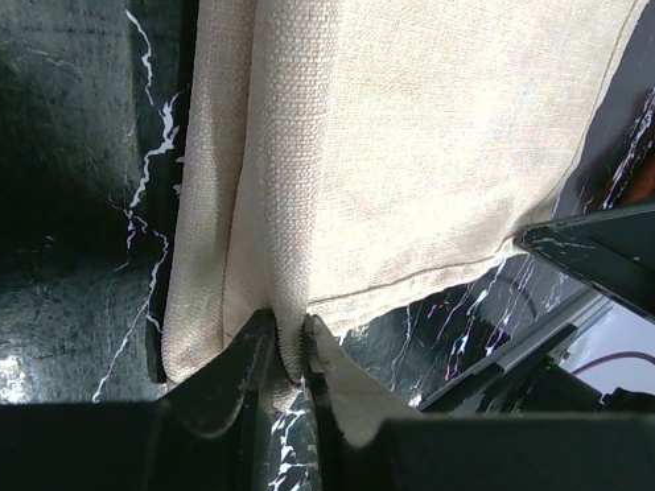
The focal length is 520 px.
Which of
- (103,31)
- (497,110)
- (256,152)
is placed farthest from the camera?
(497,110)

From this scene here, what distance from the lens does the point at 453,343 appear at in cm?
33.5

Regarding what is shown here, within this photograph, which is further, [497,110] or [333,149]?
[497,110]

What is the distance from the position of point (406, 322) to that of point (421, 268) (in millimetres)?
40

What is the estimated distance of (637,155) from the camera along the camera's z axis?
0.435 metres

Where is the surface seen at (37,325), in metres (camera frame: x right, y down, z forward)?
(-0.068, 0.019, 0.116)

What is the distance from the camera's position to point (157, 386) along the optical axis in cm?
15.5

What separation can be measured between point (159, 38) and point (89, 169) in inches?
1.23

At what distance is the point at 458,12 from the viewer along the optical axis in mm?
171

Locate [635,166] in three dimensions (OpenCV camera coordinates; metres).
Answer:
(0.264, -0.067, 0.455)

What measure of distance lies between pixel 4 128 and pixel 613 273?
0.286 m

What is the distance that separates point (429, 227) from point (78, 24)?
163mm

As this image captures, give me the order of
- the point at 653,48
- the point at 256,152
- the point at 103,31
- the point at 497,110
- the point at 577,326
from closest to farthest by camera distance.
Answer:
the point at 103,31 < the point at 256,152 < the point at 497,110 < the point at 653,48 < the point at 577,326

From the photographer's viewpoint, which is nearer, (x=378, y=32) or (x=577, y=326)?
(x=378, y=32)

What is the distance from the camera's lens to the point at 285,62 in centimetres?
11.2

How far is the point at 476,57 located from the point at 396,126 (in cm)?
4.4

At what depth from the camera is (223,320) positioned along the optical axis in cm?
15.7

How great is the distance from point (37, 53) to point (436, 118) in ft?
0.446

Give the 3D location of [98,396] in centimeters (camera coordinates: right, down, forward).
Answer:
(-6.5, 4.3, 14.0)

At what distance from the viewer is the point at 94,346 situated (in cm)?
13.1

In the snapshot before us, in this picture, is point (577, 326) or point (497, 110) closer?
point (497, 110)

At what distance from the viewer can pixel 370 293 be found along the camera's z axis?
213mm

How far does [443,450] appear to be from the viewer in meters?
0.038
